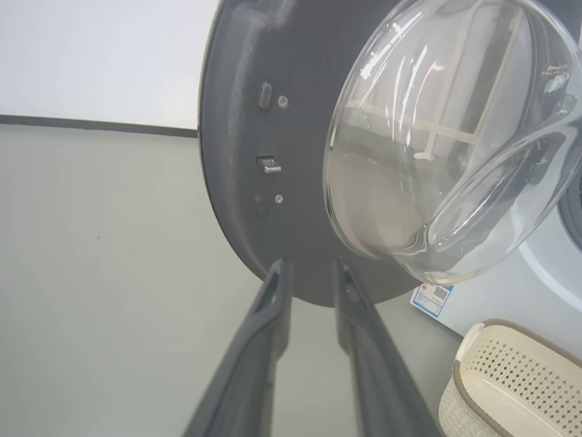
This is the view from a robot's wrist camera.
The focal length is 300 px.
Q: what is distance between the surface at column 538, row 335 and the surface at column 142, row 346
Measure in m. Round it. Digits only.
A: 0.69
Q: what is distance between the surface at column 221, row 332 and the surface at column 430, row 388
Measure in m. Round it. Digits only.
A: 0.40
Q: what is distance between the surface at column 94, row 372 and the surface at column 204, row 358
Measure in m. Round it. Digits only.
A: 0.17
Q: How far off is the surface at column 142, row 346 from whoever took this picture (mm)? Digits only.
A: 545
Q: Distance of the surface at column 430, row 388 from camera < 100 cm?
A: yes
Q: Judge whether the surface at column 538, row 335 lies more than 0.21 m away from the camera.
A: yes
